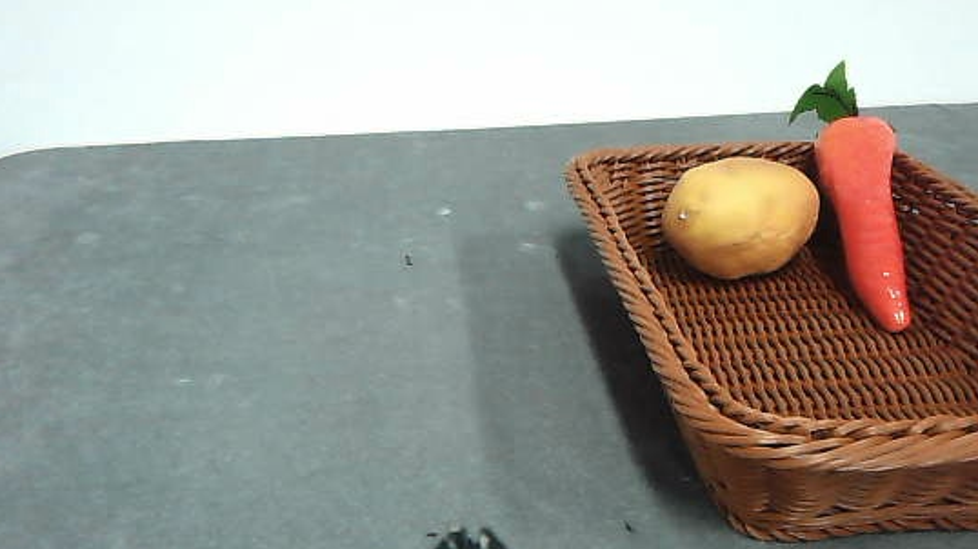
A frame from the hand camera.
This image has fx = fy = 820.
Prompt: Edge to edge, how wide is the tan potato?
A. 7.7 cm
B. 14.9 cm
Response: A

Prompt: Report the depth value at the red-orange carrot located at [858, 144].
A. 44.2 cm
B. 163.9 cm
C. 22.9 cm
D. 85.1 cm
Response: A

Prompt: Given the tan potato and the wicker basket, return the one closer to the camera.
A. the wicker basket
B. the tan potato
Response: A

